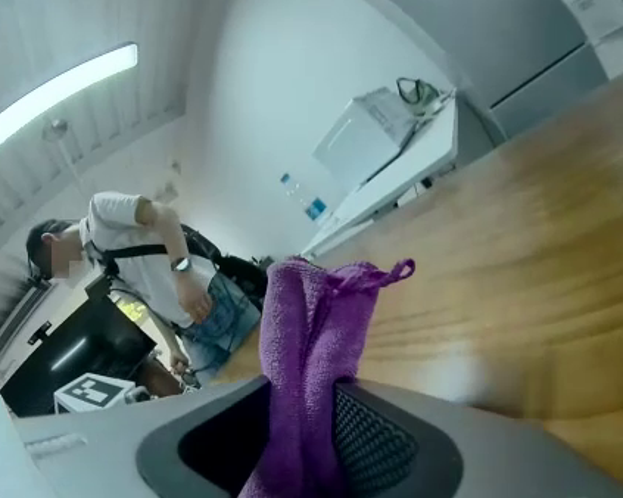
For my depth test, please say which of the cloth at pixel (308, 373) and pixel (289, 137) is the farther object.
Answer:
Pixel (289, 137) is farther.
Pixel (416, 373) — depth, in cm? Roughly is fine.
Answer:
Roughly 14 cm from the viewpoint.
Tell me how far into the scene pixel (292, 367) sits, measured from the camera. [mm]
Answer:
Approximately 95 mm.
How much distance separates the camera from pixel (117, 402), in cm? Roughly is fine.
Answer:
I'd estimate 14 cm.
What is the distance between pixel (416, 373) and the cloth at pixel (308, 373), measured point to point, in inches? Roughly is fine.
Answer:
approx 4 in
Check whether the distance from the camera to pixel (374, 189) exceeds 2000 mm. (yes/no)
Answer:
no
